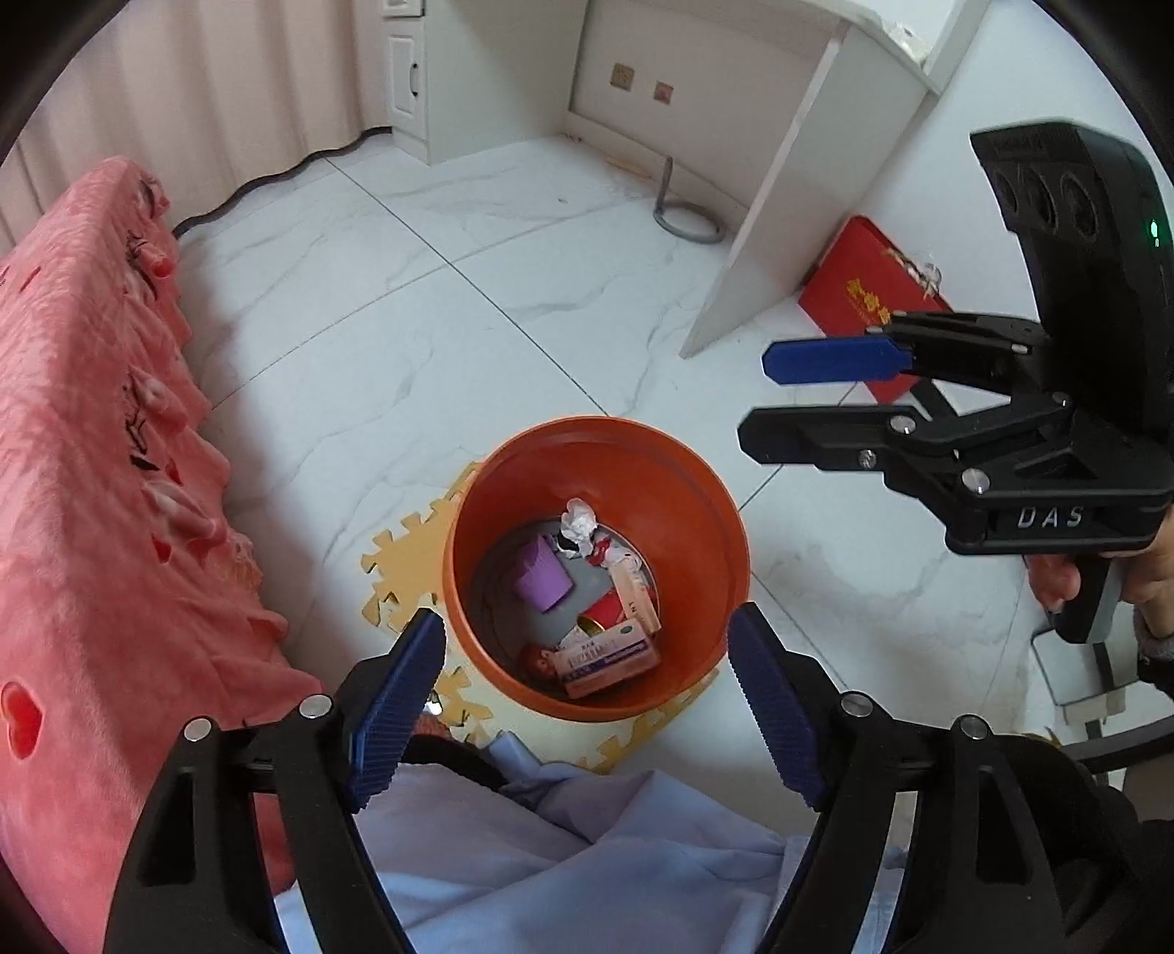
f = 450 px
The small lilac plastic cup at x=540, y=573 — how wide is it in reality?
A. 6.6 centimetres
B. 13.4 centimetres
A. 6.6 centimetres
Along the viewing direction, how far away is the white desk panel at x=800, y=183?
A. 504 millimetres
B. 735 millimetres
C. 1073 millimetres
A. 504 millimetres
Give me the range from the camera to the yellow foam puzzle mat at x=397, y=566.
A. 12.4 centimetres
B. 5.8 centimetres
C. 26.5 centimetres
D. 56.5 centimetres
D. 56.5 centimetres
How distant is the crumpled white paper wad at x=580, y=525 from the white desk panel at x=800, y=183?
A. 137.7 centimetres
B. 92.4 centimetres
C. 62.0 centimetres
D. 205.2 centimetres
C. 62.0 centimetres
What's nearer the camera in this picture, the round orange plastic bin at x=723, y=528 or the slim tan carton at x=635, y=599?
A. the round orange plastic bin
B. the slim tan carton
A. the round orange plastic bin
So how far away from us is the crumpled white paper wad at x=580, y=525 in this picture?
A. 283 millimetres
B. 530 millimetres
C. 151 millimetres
B. 530 millimetres
